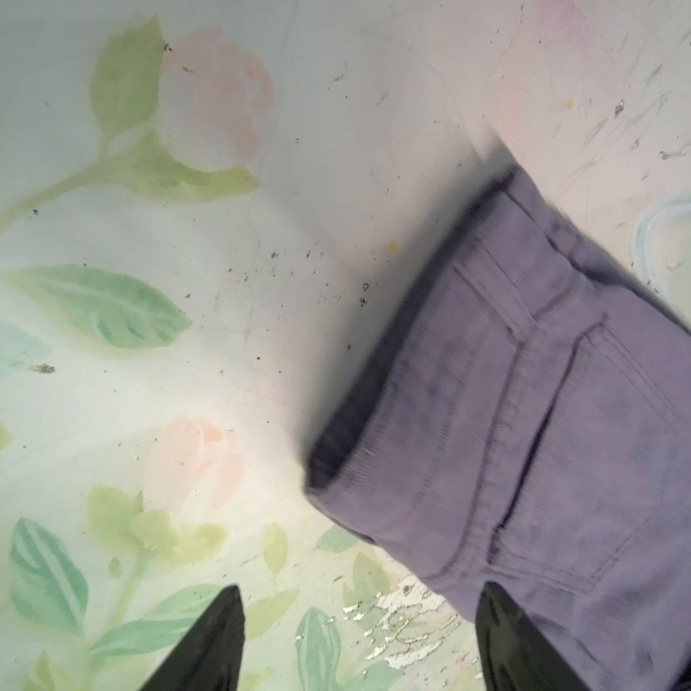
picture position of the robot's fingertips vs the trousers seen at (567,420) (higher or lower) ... lower
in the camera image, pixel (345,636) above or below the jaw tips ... below
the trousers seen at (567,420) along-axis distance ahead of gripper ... 111 mm
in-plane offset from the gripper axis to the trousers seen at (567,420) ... 113 mm right, then 26 mm down
